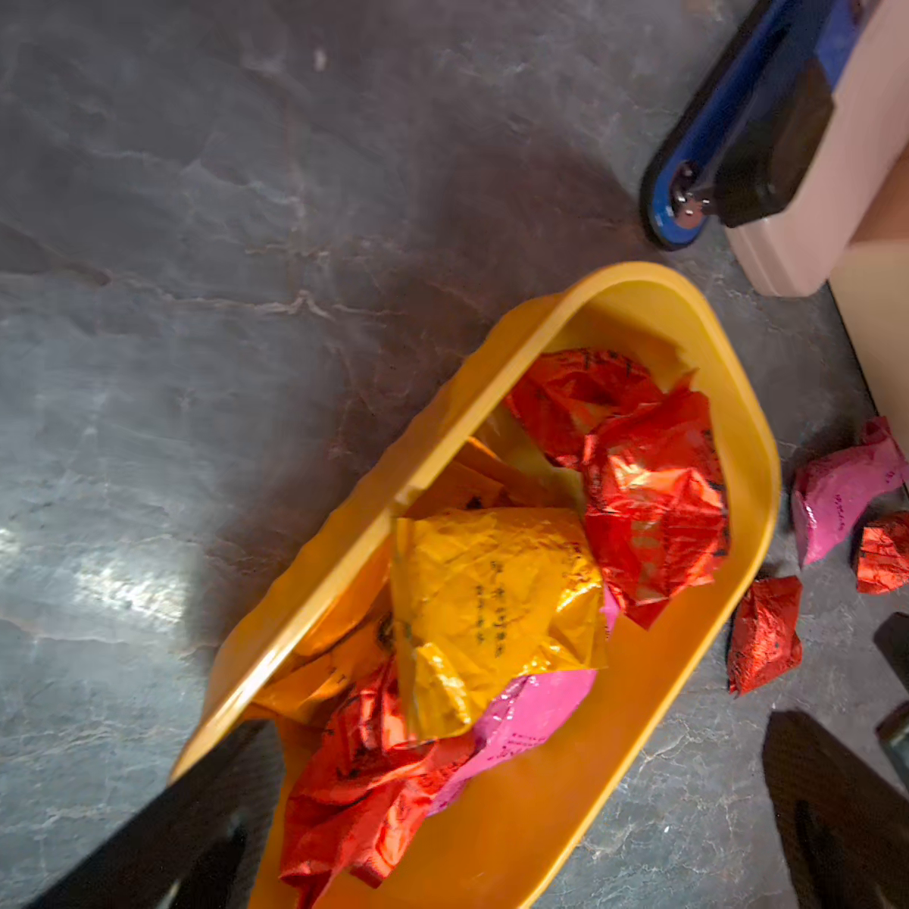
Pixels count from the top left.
**How far does the orange-yellow packet at (496, 576) sit from the gripper fingertips? (in cm)**
about 6.0 cm

**Check whether the shallow mustard-yellow plastic storage box at (486, 854) sits less than 40 cm away from the jaw tips.**
yes

